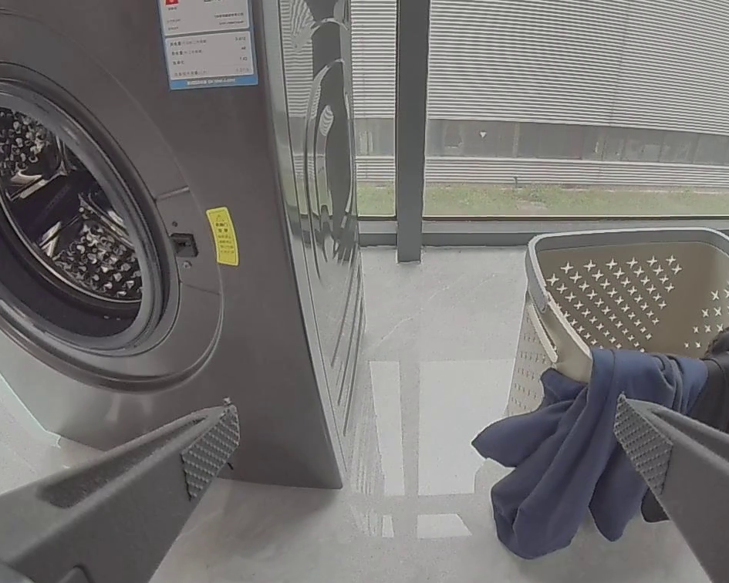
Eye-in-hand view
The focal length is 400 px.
Along the viewing axis, the blue garment located at (567,451) lies beyond the surface at (129,26) by 17.3 centimetres.
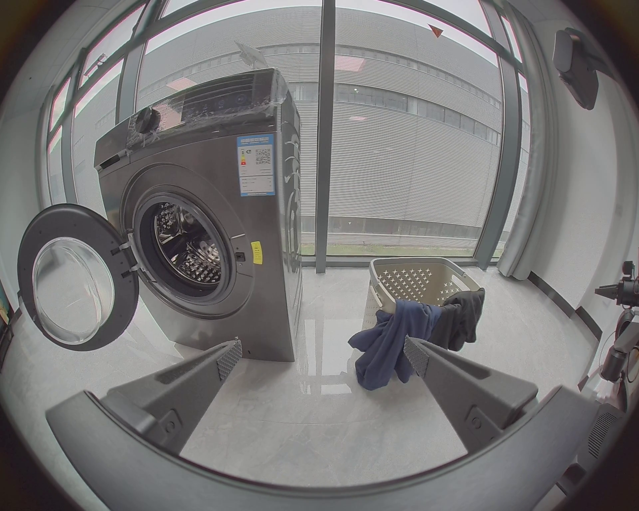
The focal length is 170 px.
Along the viewing axis, the blue garment located at (386,333) lies beyond the grey washing machine located at (212,219) by 8.6 centimetres.
